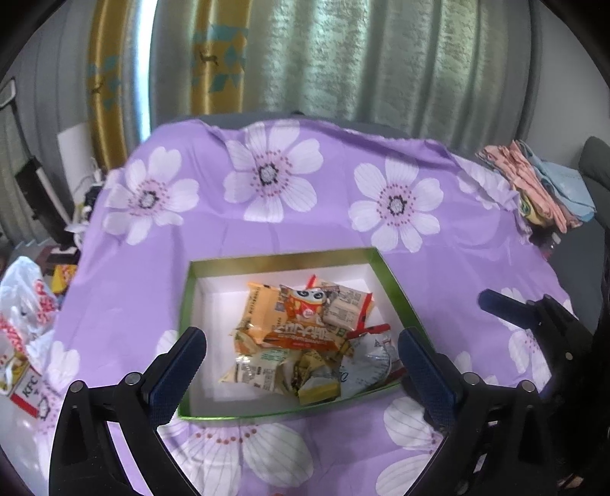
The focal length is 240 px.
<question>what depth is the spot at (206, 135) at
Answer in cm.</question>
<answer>Around 42.8 cm</answer>
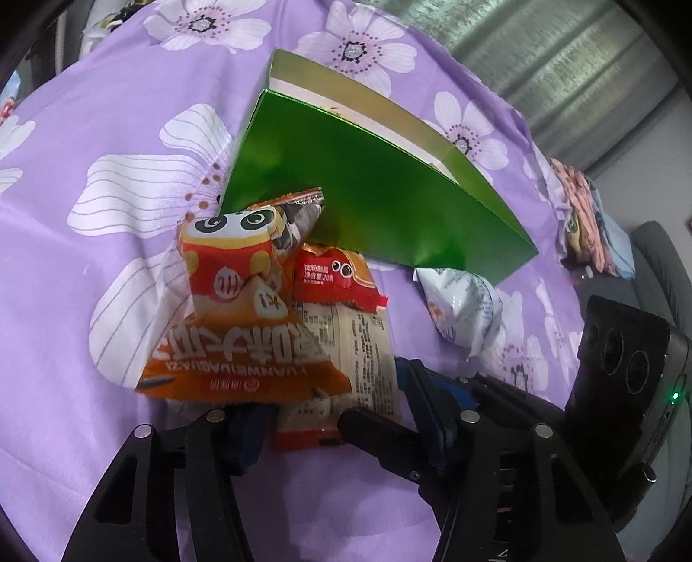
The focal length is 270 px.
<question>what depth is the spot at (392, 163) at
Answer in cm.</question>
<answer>Around 10.7 cm</answer>
